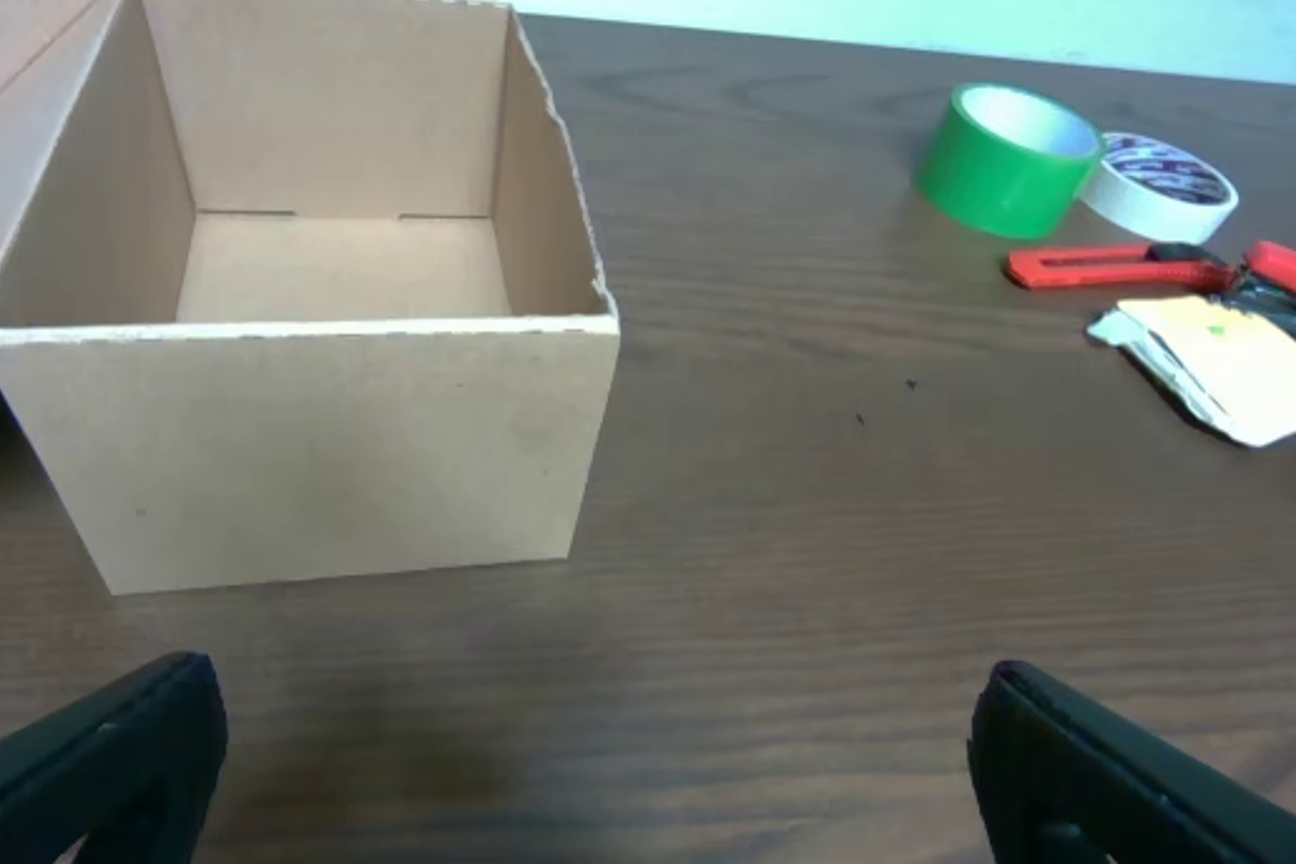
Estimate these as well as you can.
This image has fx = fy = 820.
Pushing the green tape roll leftward: does that bring it nearer the image centre?
Options: no | yes
yes
To move the green tape roll away from the middle of the image, do I slide it left or right?
Options: left | right
right
